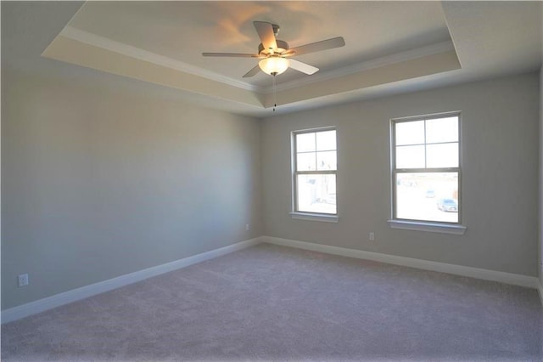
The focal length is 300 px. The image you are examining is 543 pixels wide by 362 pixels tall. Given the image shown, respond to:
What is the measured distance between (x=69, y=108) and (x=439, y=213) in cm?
463

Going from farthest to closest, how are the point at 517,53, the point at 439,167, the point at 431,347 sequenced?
the point at 439,167, the point at 517,53, the point at 431,347

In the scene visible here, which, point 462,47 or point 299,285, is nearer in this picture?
point 462,47

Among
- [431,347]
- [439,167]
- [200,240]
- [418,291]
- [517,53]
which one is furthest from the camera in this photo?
[200,240]

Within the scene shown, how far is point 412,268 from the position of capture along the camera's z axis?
410cm

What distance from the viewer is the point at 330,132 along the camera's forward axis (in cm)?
496

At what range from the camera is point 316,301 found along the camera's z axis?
314cm

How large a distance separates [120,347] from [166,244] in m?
1.92

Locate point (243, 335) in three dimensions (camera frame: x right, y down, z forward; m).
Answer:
(-0.24, 1.28, 2.51)

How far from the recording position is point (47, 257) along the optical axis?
3.12 meters

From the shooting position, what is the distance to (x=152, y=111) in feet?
13.2

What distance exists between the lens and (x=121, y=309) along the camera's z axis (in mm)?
3023

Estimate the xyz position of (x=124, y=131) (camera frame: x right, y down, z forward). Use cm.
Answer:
(-182, -61, 375)

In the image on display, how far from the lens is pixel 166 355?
2254mm

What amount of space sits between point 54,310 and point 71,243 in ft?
2.20

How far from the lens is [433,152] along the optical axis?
403cm

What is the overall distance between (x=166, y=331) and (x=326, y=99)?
11.4ft

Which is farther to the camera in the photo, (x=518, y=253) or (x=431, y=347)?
(x=518, y=253)

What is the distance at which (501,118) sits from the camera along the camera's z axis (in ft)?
11.4

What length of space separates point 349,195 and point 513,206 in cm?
200

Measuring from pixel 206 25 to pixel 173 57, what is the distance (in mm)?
912

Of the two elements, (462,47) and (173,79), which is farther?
(173,79)

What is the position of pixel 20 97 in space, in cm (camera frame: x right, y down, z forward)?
(-242, -81, 293)
